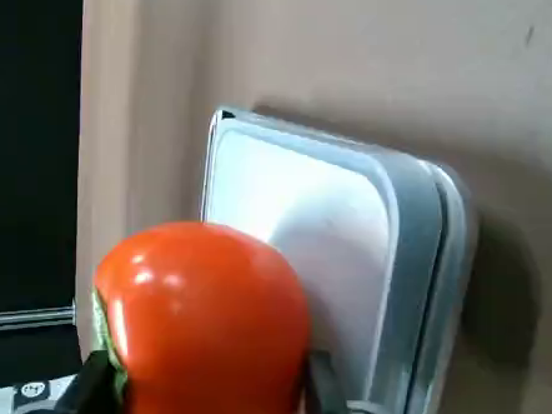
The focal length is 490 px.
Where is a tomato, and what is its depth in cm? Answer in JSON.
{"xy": [199, 350], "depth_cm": 12.8}
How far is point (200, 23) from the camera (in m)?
0.382
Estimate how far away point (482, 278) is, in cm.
14.6
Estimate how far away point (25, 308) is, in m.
1.400
